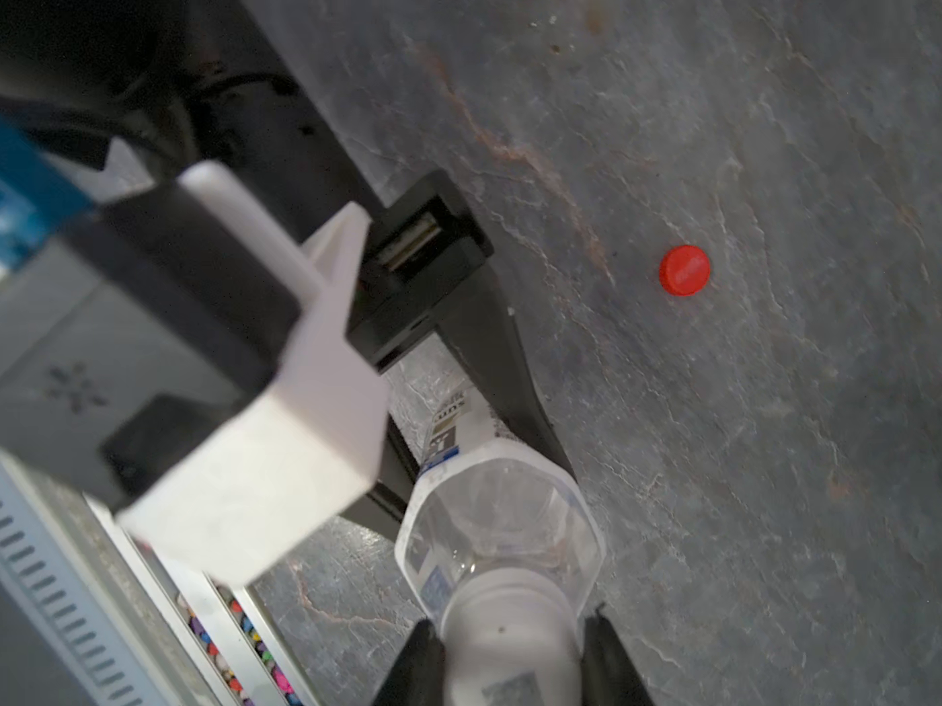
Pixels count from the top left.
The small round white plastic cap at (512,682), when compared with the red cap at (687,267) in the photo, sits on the left.
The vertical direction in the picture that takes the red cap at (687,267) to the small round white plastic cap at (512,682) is down.
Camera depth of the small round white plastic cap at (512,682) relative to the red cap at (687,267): closer.
